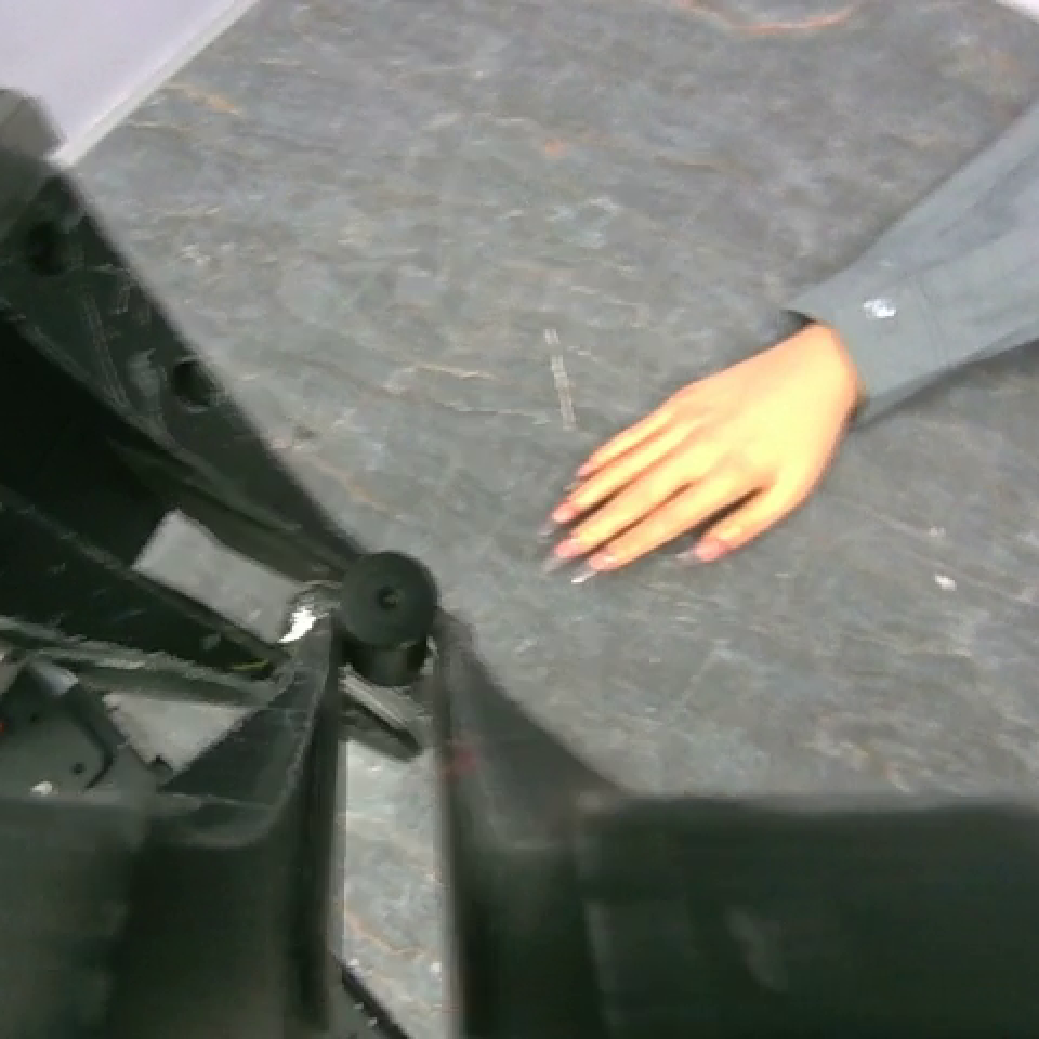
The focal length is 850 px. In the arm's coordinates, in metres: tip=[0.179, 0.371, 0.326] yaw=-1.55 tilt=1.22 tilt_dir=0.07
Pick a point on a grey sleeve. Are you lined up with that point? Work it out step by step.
Grey sleeve: at (985, 271)
Where the gripper would land if lowered vertically: (392, 639)
Error right in the picture ≈ 0.274 m
Error up in the picture ≈ 0.235 m
Picture right, in the arm's axes = (cos(yaw), sin(yaw)) = (cos(-1.55), sin(-1.55)) = (0.021, -1.000)
Picture up, in the arm's axes = (-sin(yaw), cos(yaw)) = (1.000, 0.021)
Move = error right · picture right + error up · picture up = 0.274 · (0.021, -1.000) + 0.235 · (1.000, 0.021) = (0.241, -0.269) m
New position = tip + move = (0.179, 0.371) + (0.241, -0.269) = (0.420, 0.102) m
Length of the move = √(0.241² + (-0.269)²) = 0.361 m
Lined up (within 0.02 m)? 0.361 ≥ 0.02, so no
